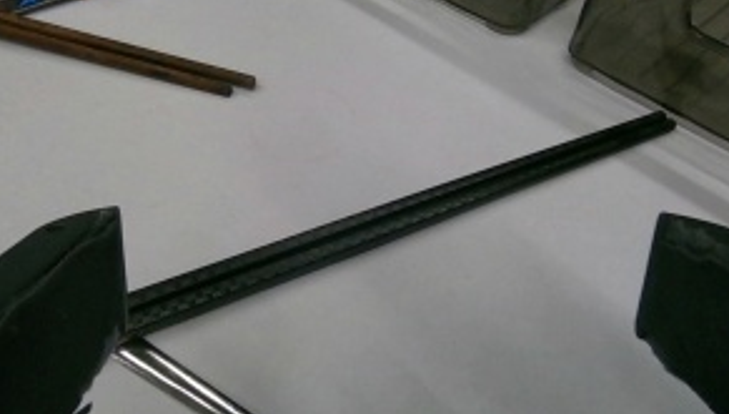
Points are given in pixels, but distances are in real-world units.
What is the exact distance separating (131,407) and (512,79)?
0.17 m

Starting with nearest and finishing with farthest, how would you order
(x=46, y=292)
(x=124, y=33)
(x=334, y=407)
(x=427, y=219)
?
(x=46, y=292) < (x=334, y=407) < (x=427, y=219) < (x=124, y=33)

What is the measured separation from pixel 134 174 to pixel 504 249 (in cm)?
12.4

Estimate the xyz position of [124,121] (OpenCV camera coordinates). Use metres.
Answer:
(-0.091, -0.032, 0.198)

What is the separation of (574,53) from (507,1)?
0.04 metres

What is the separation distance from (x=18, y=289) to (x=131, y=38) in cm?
19.7

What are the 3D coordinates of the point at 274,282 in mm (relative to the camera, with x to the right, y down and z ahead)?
(-26, 22, 156)

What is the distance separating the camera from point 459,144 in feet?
0.63

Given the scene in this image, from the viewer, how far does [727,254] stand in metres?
0.07

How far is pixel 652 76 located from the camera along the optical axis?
196 mm

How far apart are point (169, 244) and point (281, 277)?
39 millimetres

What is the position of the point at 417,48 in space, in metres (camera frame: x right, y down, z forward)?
(0.021, -0.065, 0.225)

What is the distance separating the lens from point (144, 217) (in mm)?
171

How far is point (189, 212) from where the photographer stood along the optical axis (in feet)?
0.57

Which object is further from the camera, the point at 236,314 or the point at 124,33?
the point at 124,33

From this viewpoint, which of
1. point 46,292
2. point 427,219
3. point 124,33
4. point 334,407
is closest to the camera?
point 46,292

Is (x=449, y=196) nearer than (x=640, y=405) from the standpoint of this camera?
No

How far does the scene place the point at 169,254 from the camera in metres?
0.16

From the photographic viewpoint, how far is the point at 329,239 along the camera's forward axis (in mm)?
164

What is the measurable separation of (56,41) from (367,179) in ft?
0.49

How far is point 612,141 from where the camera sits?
0.19 meters

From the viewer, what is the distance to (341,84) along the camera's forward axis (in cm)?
21.1

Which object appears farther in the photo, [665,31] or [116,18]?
[116,18]
